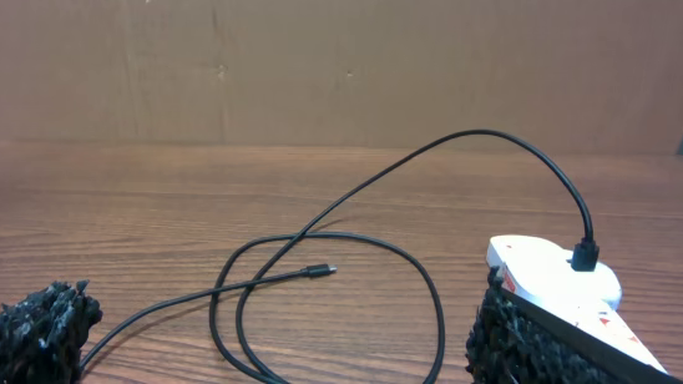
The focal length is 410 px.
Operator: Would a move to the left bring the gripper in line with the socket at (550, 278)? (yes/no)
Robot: No
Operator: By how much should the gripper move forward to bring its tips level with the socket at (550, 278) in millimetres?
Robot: 151 mm
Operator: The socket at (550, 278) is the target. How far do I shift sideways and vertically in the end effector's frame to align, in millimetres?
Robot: Right by 186 mm / down by 123 mm
